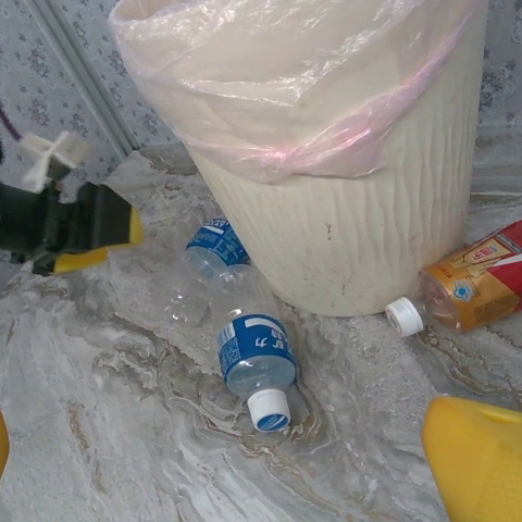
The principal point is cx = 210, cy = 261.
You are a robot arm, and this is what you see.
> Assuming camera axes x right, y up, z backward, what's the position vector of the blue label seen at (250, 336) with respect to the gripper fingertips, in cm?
(3.3, -2.7, -26.3)
